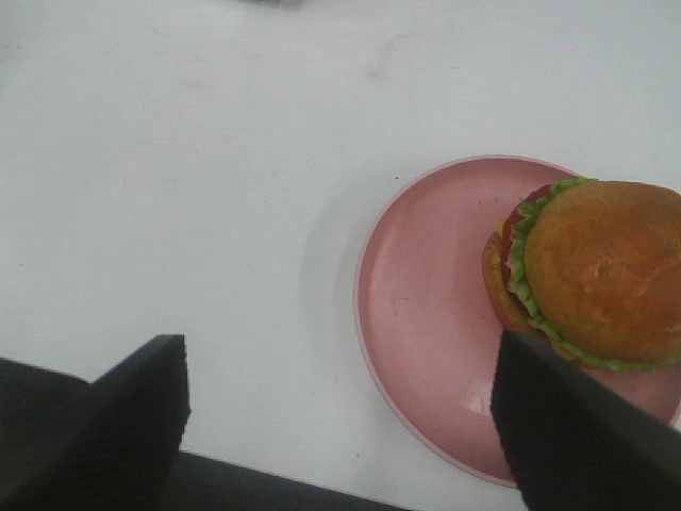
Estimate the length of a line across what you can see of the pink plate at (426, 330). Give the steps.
Actual size: about 18.9 cm
Opposite edges: (423, 441), (476, 157)
Apparent size = sqrt((476 - 423)^2 + (441 - 157)^2) = 289 px
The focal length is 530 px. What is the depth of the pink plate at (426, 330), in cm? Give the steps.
Depth = focal length * actual size / apparent size = 530 * 18.9 / 289 = 34.7 cm
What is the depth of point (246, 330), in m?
0.34
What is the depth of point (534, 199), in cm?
31.0
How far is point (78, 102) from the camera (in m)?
0.40
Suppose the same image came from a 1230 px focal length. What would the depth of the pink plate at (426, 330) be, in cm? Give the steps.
Depth = focal length * actual size / apparent size = 1230 * 18.9 / 289 = 80.4 cm
